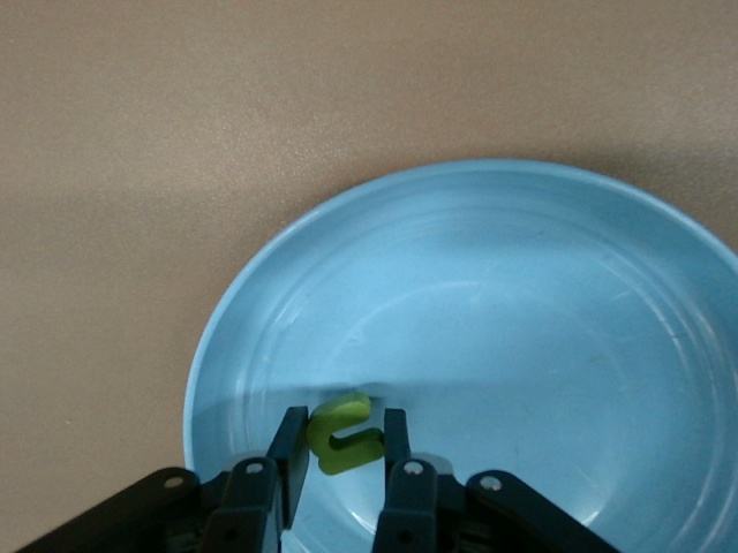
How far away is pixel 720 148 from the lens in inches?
5.65

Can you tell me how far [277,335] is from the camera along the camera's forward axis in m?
0.16

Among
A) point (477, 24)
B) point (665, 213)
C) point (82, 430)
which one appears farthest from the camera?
point (82, 430)

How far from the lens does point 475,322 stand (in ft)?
0.52

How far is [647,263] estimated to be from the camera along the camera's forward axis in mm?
141

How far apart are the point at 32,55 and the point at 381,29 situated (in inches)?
4.91

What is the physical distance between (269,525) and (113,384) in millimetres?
126

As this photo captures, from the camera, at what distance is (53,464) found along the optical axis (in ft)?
0.64

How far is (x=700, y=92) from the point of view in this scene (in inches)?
5.54

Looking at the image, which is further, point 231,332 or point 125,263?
point 125,263

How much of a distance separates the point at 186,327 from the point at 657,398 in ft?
0.58

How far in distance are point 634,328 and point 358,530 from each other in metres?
0.13

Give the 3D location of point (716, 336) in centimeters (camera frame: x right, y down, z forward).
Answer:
(10.9, 1.8, 14.0)

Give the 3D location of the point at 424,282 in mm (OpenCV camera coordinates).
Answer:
(18, 0, 157)

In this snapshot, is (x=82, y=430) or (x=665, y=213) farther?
(x=82, y=430)

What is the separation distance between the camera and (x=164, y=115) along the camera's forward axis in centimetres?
15.9

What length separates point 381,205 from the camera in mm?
140
